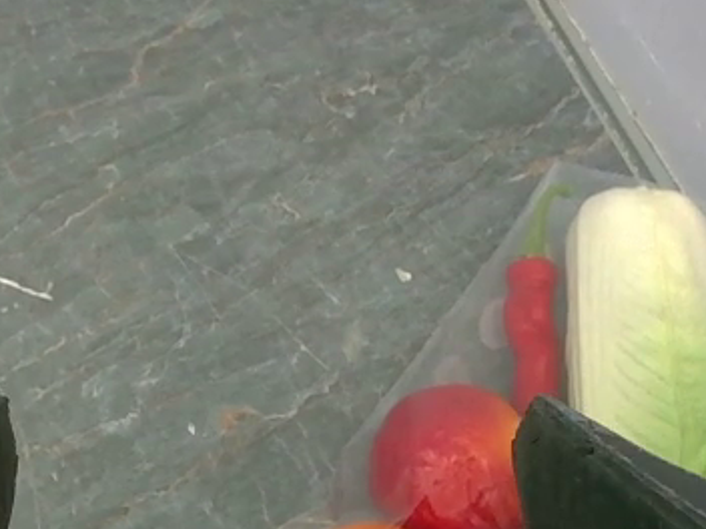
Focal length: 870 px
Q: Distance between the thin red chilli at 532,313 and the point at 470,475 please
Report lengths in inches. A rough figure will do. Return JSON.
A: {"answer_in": 4}
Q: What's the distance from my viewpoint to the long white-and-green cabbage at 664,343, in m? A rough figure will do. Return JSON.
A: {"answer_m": 0.37}
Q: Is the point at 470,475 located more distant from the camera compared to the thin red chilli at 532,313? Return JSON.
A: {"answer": false}
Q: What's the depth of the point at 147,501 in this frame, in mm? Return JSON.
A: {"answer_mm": 410}
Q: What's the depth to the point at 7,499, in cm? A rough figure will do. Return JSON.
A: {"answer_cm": 14}
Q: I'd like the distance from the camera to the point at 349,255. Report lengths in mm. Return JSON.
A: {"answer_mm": 495}
